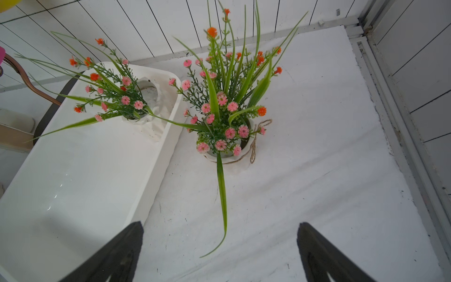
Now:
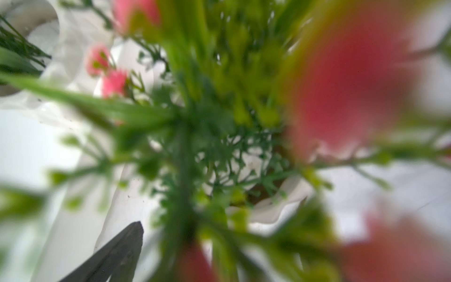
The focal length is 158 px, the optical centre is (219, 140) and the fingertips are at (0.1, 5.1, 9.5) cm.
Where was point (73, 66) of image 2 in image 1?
[159, 109]
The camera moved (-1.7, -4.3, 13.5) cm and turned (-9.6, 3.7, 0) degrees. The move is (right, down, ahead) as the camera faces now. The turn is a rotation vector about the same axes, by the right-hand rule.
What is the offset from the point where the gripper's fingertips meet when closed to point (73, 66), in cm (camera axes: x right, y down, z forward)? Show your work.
In image 1: (159, 109)
Lens distortion: small
Without the rotation = (159, 109) rotated by (9.6, -3.7, 0) degrees = (144, 79)
Parallax in x = 144 − 73 = 71 px
Pixels from centre = 144 − 219 = -75 px
Depth = (focal length × move right − pixels from centre × move ahead) ÷ parallax = (158 × (-1.7) − (-75) × 13.5) ÷ 71 = (-268.6 − (-1012.5)) ÷ 71 = 743.9 ÷ 71 = 10.5 cm
Right of the camera ≈ -9.7 cm
Down from the camera ≈ -4.6 cm
From the fingertips = (right, down, depth) − fingertips = (-9.7, -4.6, 10.5) − (0.1, 5.1, 9.5) = (-9.8, -9.7, 1.0) cm
Would the fingertips close on that exact spot? no
